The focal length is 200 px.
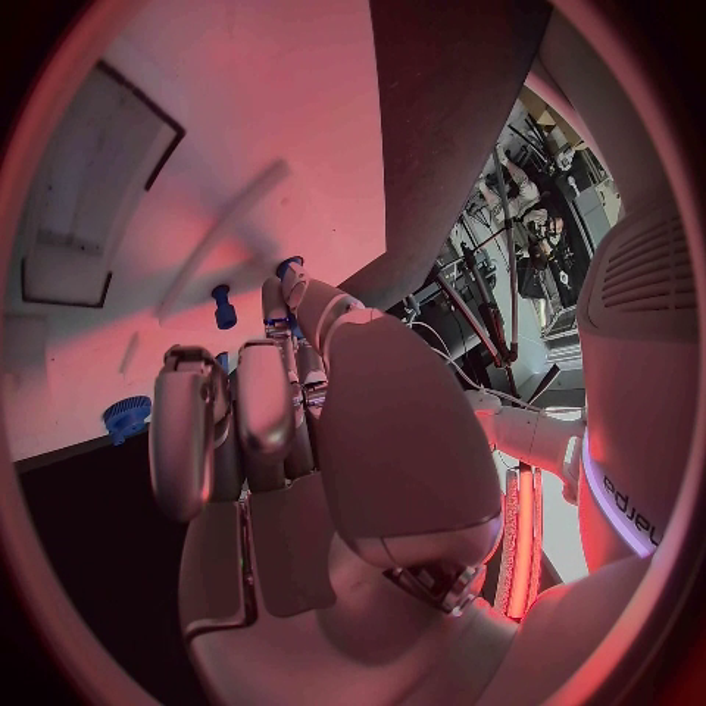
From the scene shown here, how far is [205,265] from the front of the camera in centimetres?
8.8

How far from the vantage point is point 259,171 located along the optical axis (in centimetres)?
6.8

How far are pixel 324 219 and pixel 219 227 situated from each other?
68 mm

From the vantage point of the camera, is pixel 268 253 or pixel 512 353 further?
pixel 512 353

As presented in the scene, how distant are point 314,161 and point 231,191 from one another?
0.134 feet

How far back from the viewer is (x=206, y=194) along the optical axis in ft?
0.198

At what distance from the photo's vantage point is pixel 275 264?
12.8 centimetres

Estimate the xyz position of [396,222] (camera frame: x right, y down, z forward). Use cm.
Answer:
(4.9, -10.4, 18.2)

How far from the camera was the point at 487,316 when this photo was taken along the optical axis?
59.3 centimetres

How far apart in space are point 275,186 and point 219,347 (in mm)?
150

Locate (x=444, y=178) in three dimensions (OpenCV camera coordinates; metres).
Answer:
(0.093, -0.132, 0.149)

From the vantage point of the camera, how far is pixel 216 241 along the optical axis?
8.2 centimetres

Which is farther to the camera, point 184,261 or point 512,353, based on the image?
point 512,353

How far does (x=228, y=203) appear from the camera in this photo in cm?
7.1

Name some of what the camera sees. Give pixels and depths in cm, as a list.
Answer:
- blue peg (222, 305): 10.6 cm

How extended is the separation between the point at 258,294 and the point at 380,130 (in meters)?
0.124

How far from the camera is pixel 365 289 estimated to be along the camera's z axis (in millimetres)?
318

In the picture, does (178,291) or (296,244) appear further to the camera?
(296,244)
